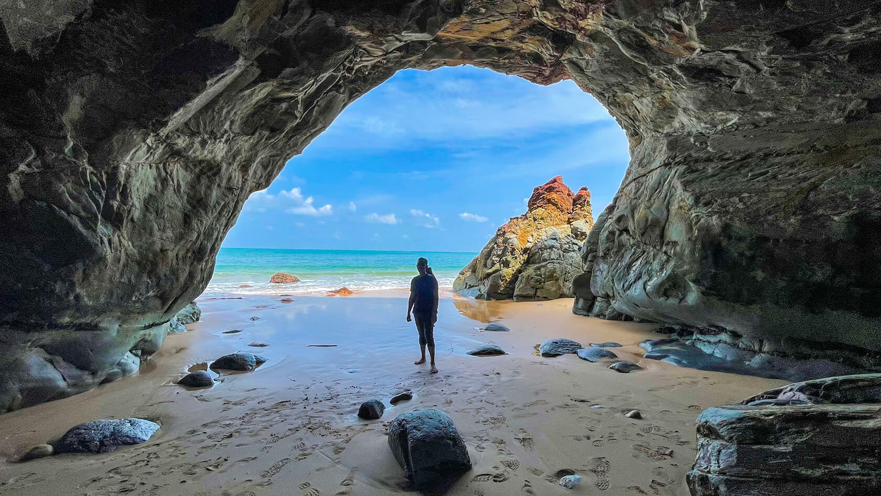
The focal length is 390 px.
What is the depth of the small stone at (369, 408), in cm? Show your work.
Edge pixels: (358, 409), (384, 409)
Real span ≈ 26.9 cm
Span in pixels = 384 - 358 = 26 px
Distance from the camera = focal length × real span / span in pixels = 390 × 26.9 / 26 = 403.5 cm
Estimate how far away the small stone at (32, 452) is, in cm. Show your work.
Edge pixels: (16, 460), (53, 452)
Real span ≈ 31.6 cm
Span in pixels = √((53 - 16)² + (460 - 452)²) = 38 px
Distance from the camera = focal length × real span / span in pixels = 390 × 31.6 / 38 = 324.3 cm
